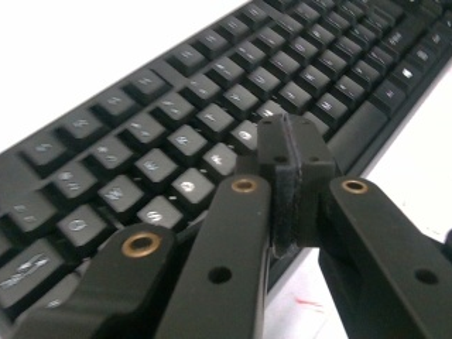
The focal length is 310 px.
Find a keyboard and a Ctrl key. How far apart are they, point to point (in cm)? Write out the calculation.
Keyboard: pixel (336, 62), depth ≈ 18.4 cm
Ctrl key: pixel (19, 284), depth ≈ 11.0 cm
Offset across the image ≈ 17.0 cm
Depth offset = 18.4 - 11.0 = 7.4 cm
Total distance = √(offset across the image² + depth offset²) = √(17.0² + 7.4²) = 18.5 cm
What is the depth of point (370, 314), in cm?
6.0
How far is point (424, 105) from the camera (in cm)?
20.5
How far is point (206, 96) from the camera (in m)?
0.158
